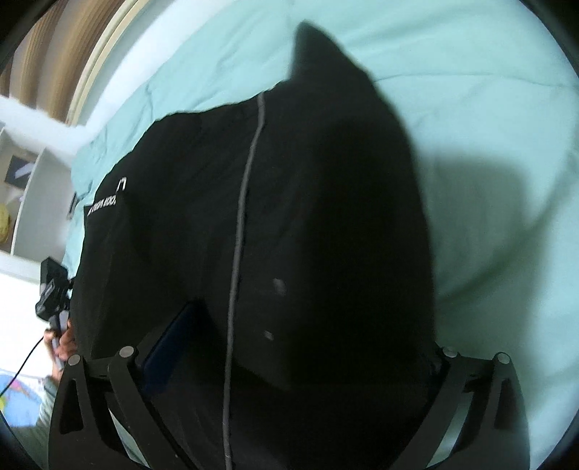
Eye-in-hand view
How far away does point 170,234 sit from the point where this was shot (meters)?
0.130 meters
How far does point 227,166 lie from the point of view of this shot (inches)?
5.3 inches
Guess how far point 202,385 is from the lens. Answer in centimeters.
9.0 centimeters
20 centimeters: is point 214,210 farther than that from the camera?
No
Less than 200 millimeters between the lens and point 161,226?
Yes
